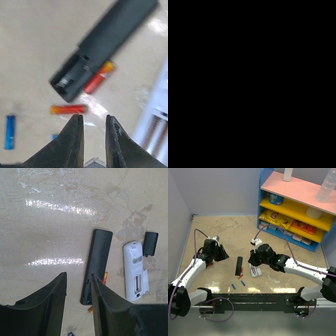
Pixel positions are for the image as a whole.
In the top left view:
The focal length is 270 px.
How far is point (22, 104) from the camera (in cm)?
33.7
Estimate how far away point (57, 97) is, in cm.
32.1
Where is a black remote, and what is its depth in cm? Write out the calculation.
Position in the image: (106, 40)
Edge pixels: (89, 30), (116, 53)
Apparent span = √((116 - 89)² + (53 - 30)²) = 35 px
Physical span ≈ 4.0 cm
Depth = focal length × physical span / apparent span = 270 × 4.0 / 35 = 30.9 cm
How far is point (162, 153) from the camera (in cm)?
26.0
